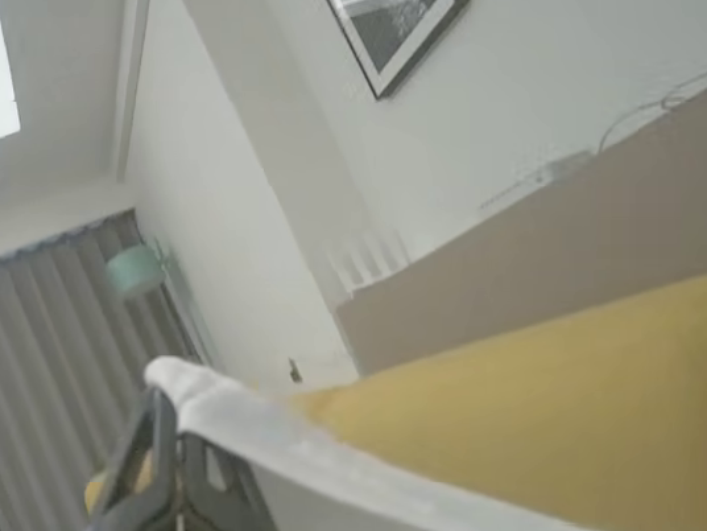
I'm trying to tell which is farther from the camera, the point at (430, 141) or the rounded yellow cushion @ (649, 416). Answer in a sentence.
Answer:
Of the point at (430, 141) and the rounded yellow cushion @ (649, 416), the more remote from the camera is the point at (430, 141).
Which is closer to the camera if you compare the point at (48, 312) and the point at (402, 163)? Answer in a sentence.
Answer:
Between the point at (48, 312) and the point at (402, 163), the one closer to the camera is the point at (402, 163).
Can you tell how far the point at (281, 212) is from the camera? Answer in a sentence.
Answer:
Along the camera's viewing axis, the point at (281, 212) is 2.10 metres out.
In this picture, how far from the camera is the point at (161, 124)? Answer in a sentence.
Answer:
The estimated depth of the point at (161, 124) from the camera is 2.81 metres.
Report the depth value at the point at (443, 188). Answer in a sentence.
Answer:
The depth of the point at (443, 188) is 1.87 metres.
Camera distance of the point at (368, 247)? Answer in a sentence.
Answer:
Relative to the camera, the point at (368, 247) sits at a depth of 2.08 metres.
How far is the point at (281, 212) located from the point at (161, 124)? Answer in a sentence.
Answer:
The estimated distance from the point at (161, 124) to the point at (281, 212) is 1.03 metres.
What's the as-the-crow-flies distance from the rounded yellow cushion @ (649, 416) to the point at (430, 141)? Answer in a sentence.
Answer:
As the crow flies, the rounded yellow cushion @ (649, 416) to the point at (430, 141) is 1.19 metres.
